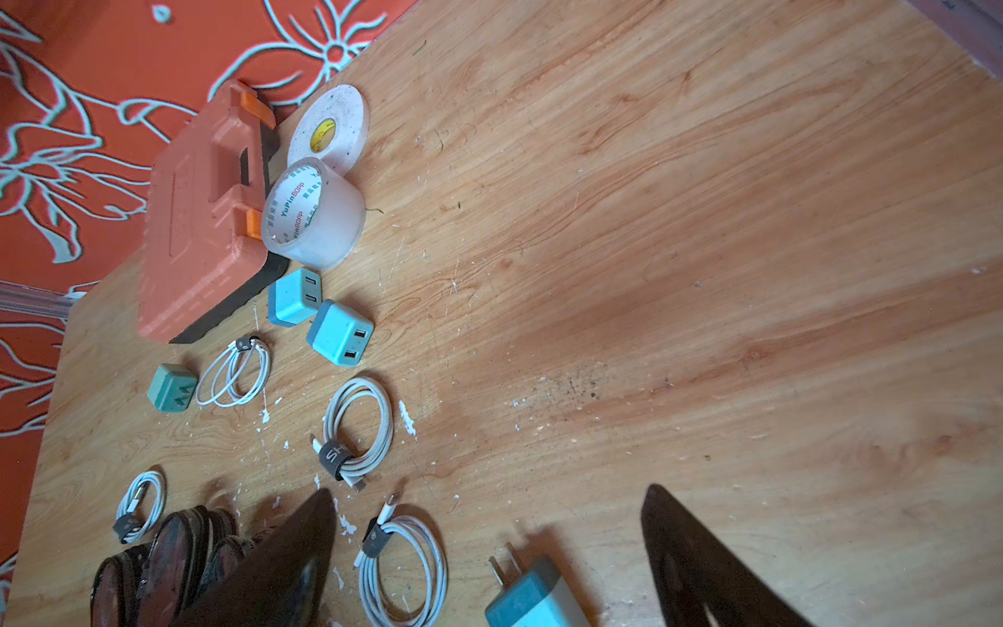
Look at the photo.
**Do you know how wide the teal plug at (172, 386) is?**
approximately 2.0 inches

